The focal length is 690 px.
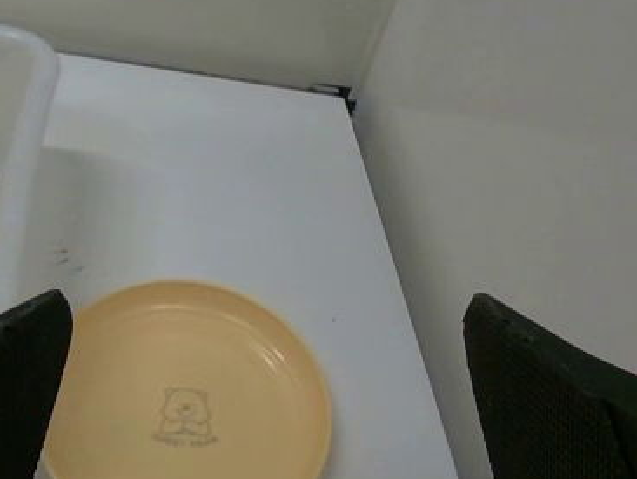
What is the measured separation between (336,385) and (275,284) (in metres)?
0.102

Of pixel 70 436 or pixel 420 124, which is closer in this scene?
pixel 70 436

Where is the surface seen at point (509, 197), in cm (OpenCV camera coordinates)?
(14.5, -3.2, 52.8)

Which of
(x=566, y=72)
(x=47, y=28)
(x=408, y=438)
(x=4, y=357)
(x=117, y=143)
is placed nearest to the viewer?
(x=4, y=357)

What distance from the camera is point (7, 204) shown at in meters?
0.384

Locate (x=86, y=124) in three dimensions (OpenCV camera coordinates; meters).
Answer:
(-0.222, -0.110, 0.641)

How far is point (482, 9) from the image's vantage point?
0.583 m

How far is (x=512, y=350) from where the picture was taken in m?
0.119

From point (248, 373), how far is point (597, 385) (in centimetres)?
42.8

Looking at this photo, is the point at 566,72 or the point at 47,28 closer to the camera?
the point at 566,72

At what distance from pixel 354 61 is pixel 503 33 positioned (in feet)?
0.954

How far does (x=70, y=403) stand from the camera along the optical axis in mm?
447

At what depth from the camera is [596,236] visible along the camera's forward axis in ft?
1.432

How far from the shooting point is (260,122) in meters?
0.722

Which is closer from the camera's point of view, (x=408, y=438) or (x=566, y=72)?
(x=566, y=72)

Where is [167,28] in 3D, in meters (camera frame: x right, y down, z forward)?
(-0.167, -0.233, 0.743)

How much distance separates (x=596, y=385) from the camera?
9.4cm

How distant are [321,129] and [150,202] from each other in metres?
0.229

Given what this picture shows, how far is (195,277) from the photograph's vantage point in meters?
0.552

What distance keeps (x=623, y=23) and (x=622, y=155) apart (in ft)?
0.273

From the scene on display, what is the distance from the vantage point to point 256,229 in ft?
2.005

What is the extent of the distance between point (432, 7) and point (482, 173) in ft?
0.673

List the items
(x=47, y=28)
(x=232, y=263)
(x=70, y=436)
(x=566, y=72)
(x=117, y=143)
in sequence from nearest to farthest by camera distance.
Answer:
(x=70, y=436) → (x=566, y=72) → (x=232, y=263) → (x=117, y=143) → (x=47, y=28)
